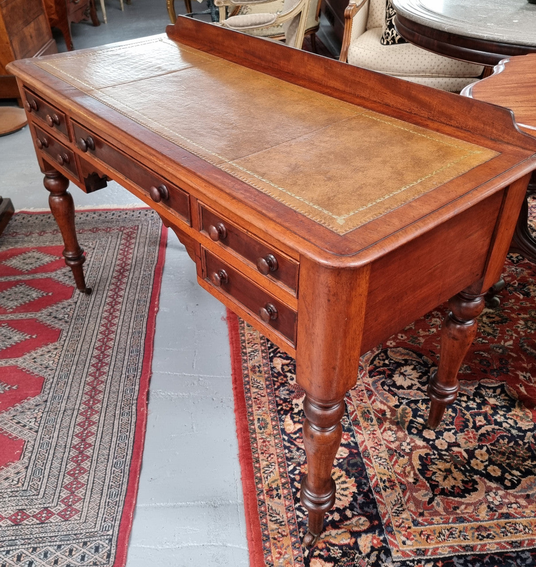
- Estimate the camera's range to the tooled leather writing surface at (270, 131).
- ~2160 millimeters
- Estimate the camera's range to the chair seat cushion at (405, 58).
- ~3860 millimeters
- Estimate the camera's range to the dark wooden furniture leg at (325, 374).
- ~1900 millimeters
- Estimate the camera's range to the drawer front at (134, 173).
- ~2282 millimeters
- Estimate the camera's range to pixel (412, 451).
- ~2537 millimeters
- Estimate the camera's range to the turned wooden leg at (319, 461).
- ~2098 millimeters
